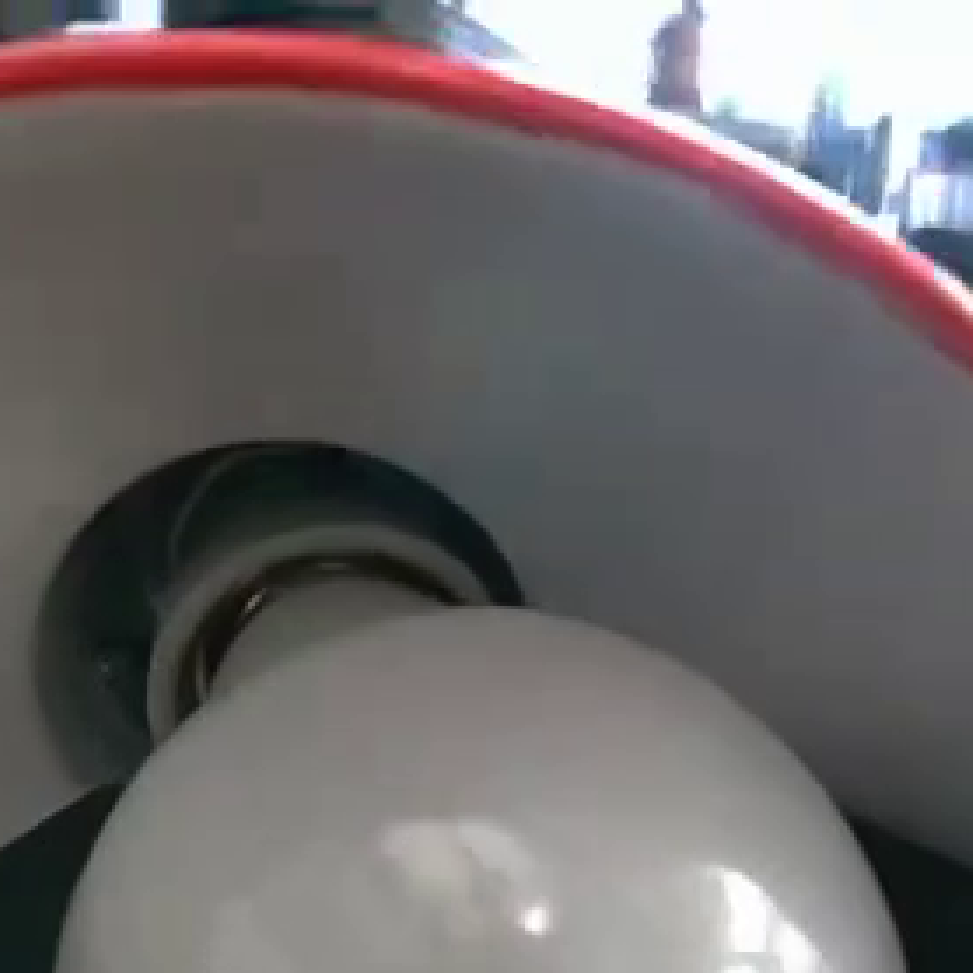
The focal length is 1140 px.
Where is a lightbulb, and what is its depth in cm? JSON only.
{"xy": [477, 964], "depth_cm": 5.9}
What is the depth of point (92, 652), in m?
0.113
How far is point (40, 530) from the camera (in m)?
0.103
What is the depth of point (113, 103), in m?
0.064
